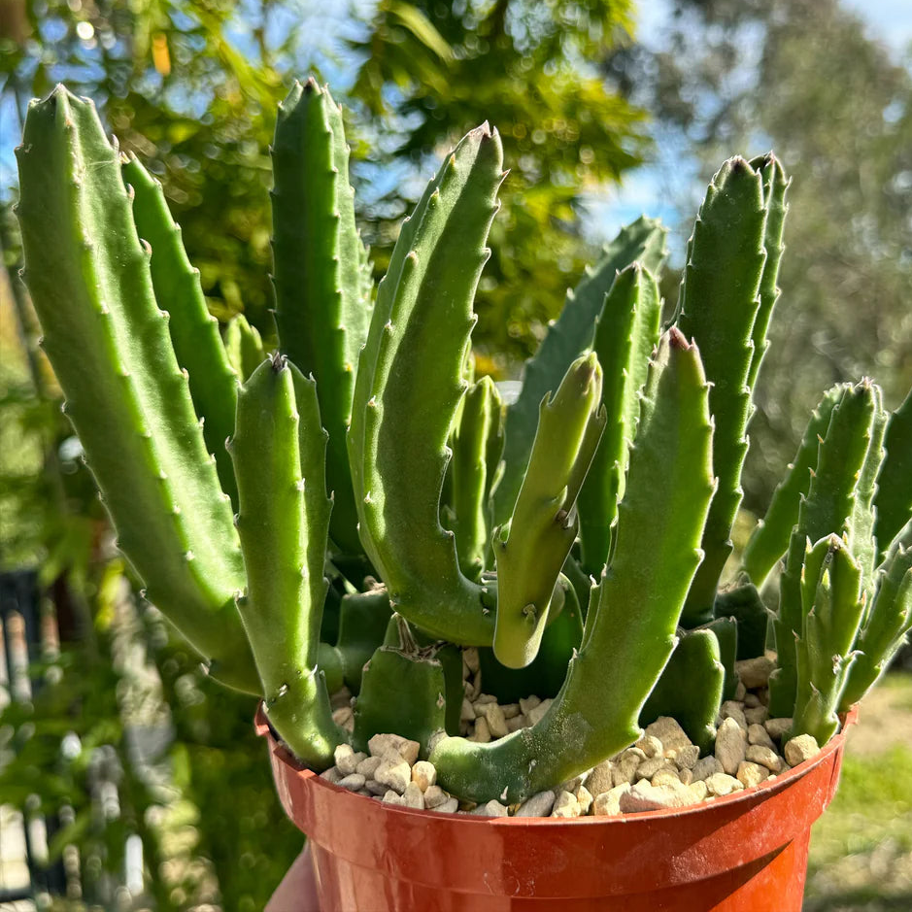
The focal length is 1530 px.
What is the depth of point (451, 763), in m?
0.397
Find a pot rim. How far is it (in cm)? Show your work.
Position in the image: (590, 819)
Endpoints: (271, 752), (828, 756)
Span in the image = sqrt((828 - 271)**2 + (756 - 752)**2) = 557 px
True span ~ 14.2 cm
Depth = focal length * true span / span in the image = 1530 * 14.2 / 557 = 39.0 cm
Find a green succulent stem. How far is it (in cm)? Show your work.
Position in the image: (129, 379)
Endpoints: (37, 102), (230, 686)
Span in the image = sqrt((230 - 37)**2 + (686 - 102)**2) = 615 px
True span ~ 16.1 cm
Depth = focal length * true span / span in the image = 1530 * 16.1 / 615 = 40.1 cm
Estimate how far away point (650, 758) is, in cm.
40.7
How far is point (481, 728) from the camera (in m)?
0.434
